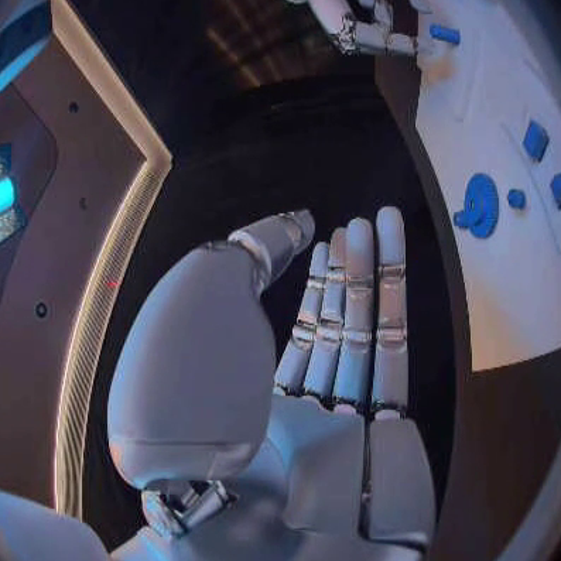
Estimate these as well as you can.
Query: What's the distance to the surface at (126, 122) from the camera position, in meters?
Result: 1.093m.
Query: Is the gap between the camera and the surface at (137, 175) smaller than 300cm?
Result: Yes.
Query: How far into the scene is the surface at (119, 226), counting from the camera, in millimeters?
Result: 1195mm.
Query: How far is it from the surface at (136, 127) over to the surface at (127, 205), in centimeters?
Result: 58.9cm.
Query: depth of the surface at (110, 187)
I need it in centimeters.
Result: 110.5cm.
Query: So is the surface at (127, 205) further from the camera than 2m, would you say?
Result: No.
